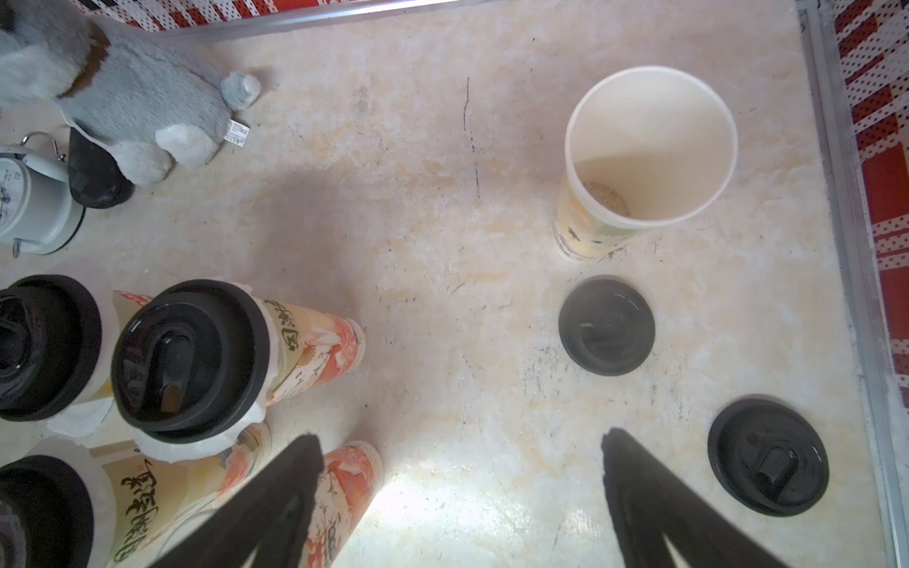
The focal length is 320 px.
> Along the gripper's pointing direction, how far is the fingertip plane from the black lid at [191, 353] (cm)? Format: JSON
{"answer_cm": 8.1}
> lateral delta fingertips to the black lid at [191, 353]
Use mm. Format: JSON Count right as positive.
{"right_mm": -154}
